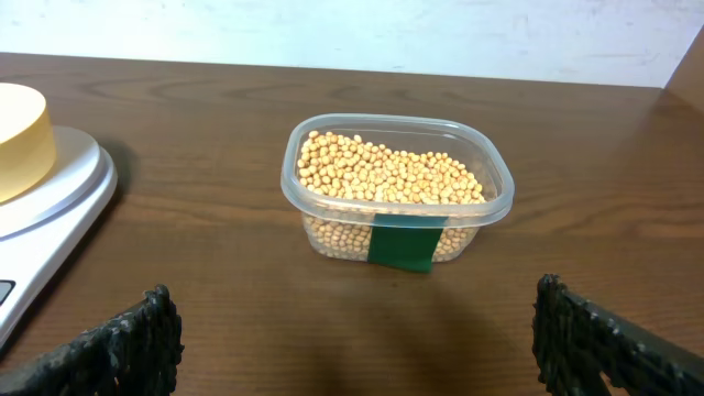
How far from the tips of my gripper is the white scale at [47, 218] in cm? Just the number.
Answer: 26.5
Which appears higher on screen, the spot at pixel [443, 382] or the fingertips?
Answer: the fingertips
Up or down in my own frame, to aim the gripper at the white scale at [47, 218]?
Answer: down
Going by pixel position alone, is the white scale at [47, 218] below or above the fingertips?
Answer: above
